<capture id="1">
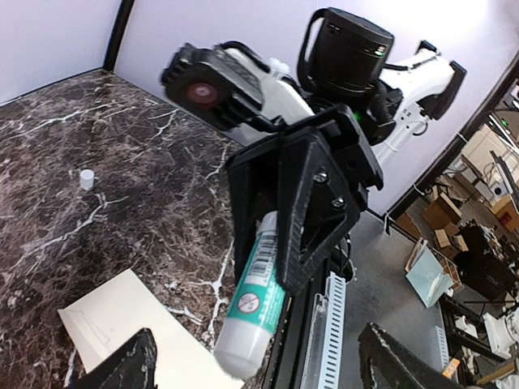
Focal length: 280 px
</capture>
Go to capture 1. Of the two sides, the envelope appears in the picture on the left.
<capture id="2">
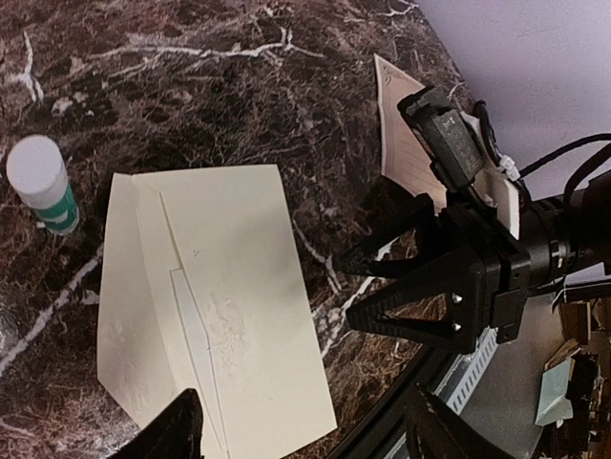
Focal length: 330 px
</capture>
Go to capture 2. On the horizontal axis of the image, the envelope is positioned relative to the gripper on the left.
